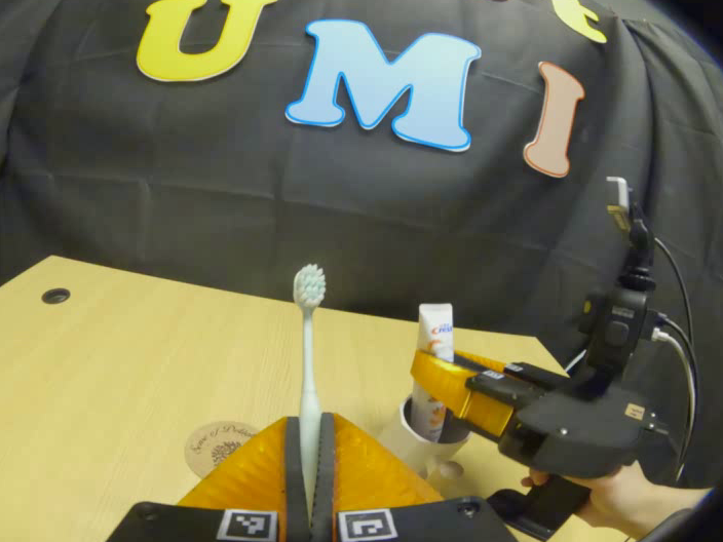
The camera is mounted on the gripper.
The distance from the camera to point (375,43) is fifty-nine centimetres.
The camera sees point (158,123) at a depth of sixty-two centimetres.
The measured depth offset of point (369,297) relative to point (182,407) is fifty-one centimetres.
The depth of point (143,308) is fifty-two centimetres.
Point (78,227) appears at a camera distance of seventy-one centimetres.
